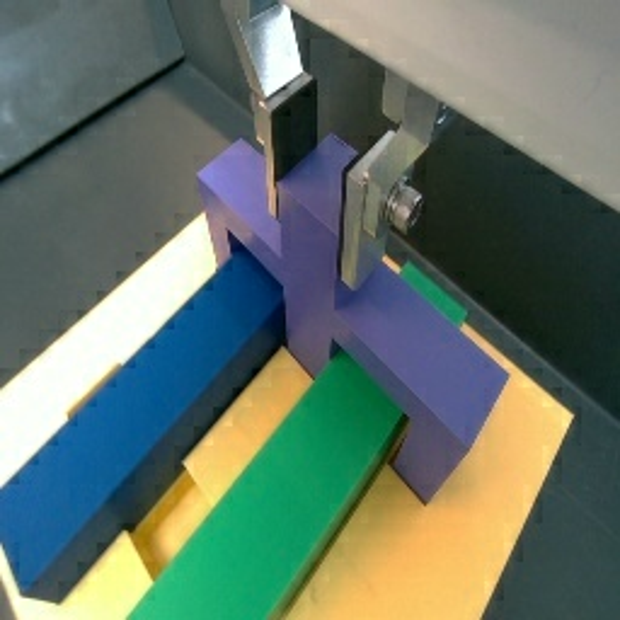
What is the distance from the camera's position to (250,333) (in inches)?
7.39

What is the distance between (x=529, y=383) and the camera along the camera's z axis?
0.199 metres

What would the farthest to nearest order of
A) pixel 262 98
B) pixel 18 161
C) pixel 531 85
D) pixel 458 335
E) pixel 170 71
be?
pixel 170 71 → pixel 18 161 → pixel 458 335 → pixel 262 98 → pixel 531 85

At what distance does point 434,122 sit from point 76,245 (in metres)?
0.324

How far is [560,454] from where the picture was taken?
0.773 feet

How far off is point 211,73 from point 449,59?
0.407m

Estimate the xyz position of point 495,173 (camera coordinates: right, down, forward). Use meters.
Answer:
(0.125, -0.067, 0.244)

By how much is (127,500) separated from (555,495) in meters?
0.239

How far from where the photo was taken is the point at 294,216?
144 mm

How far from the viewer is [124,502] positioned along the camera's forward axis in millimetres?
167

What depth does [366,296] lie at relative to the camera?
0.160 m

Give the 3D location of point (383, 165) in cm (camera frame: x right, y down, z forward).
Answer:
(2.3, -3.1, 10.8)

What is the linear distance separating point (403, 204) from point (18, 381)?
0.219m

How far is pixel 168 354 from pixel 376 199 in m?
0.121

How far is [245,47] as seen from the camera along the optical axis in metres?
0.121

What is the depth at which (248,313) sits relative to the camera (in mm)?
193

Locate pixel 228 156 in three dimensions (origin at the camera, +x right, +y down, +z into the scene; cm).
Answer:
(-3.9, -6.1, 20.0)

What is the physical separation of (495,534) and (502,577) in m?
0.059

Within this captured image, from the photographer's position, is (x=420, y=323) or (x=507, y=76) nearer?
(x=507, y=76)

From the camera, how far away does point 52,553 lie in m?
0.146

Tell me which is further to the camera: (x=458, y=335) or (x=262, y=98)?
(x=458, y=335)

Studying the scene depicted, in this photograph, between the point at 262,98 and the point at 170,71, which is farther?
the point at 170,71

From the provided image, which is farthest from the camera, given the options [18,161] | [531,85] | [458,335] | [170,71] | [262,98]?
[170,71]
